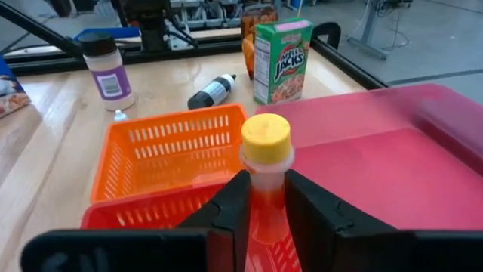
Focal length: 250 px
**For the gripper to avoid the yellow-capped bottle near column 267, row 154, is the correct image-space direction down or up?**
down

**On which side of the red basket near column 153, row 211 do the gripper's jaws appear in the photo, left or right?**
right

**quick one: does the yellow-capped bottle move right or left to get to the orange basket near column 170, row 151?**
left

**Direction check: does moving the yellow cap near column 266, row 128 to the orange basket near column 170, row 151 mean going left or right in the image?**
left

